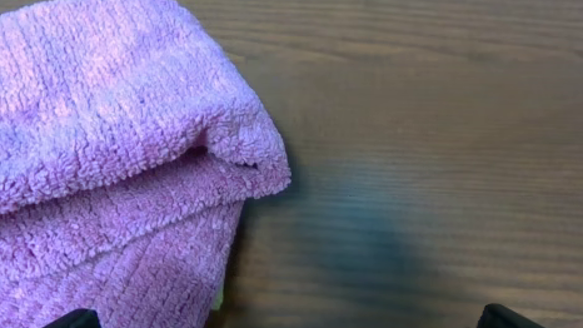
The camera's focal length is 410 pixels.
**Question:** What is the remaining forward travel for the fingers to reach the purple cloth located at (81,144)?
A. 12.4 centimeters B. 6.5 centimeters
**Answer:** B

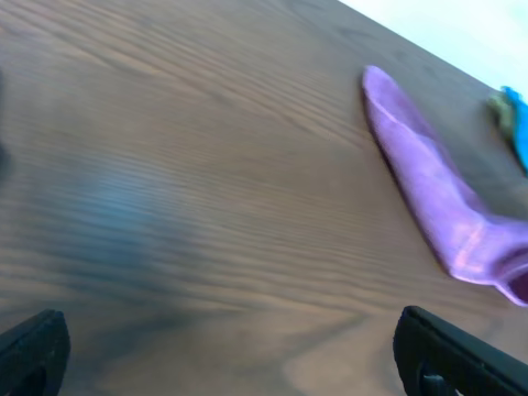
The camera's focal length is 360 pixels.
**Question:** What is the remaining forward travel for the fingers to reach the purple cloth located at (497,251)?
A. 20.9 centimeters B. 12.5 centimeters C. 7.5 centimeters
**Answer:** A

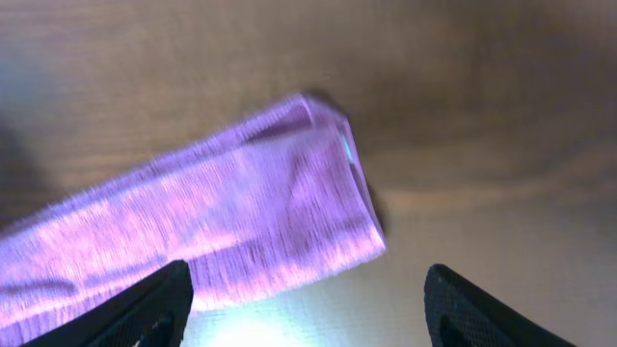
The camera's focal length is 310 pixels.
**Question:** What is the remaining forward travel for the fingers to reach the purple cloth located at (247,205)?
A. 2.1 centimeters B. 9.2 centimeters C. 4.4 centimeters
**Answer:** B

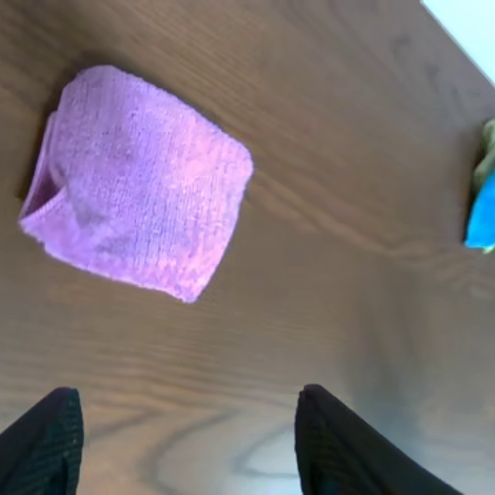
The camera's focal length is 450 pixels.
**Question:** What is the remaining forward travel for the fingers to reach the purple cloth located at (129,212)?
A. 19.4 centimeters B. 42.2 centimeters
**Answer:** A

